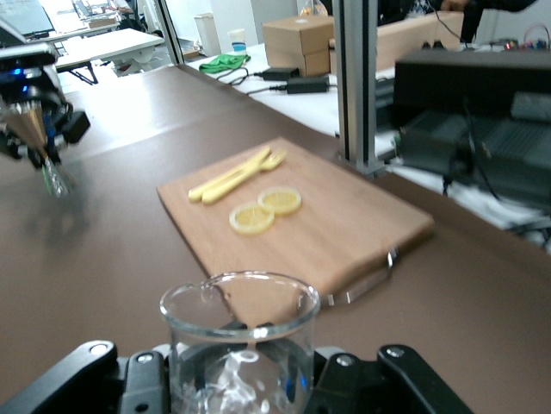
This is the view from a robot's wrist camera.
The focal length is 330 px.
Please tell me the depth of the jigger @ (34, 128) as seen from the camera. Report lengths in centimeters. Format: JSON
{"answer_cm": 42.4}

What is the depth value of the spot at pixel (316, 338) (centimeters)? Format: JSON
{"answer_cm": 29.7}

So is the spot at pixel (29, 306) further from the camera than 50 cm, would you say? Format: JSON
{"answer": false}

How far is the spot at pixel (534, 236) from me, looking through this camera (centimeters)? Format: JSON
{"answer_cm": 35.8}

